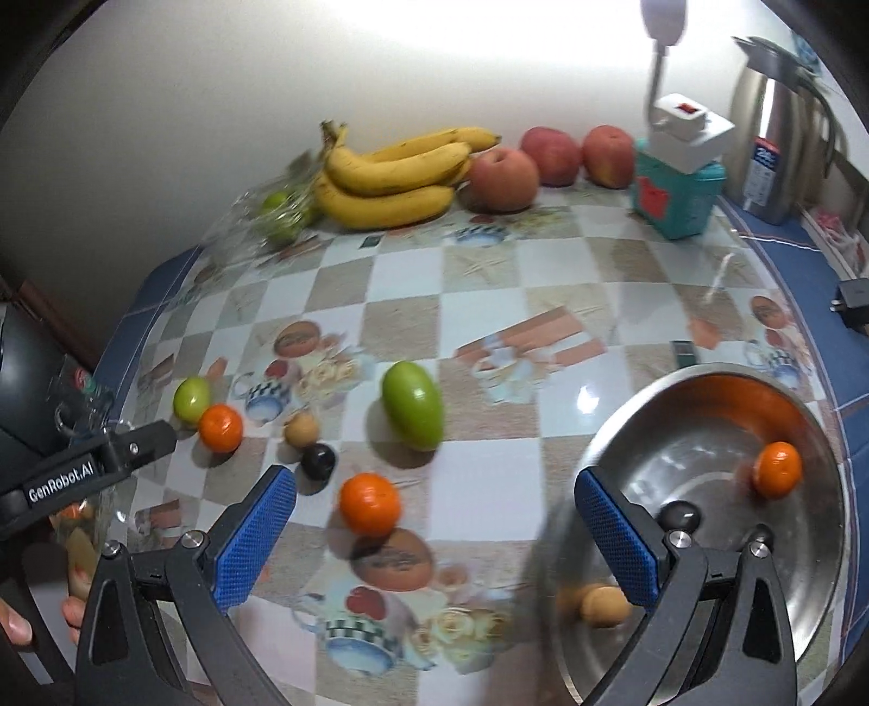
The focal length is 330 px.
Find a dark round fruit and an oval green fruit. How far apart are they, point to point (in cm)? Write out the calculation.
Dark round fruit: pixel (318, 460), depth ≈ 19.8 cm
Oval green fruit: pixel (413, 405), depth ≈ 18.9 cm
Difference in the image plane ≈ 7.2 cm
Depth difference = 19.8 - 18.9 = 0.9 cm
Straight-line distance = √(difference in the image plane² + depth difference²) = √(7.2² + 0.9²) = 7.3 cm
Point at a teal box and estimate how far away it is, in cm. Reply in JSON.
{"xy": [679, 201], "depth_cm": 21.2}
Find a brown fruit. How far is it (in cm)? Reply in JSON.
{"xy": [600, 603], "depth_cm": 12.0}
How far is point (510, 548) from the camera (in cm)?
16.4
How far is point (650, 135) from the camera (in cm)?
18.1
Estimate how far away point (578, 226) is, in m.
0.28
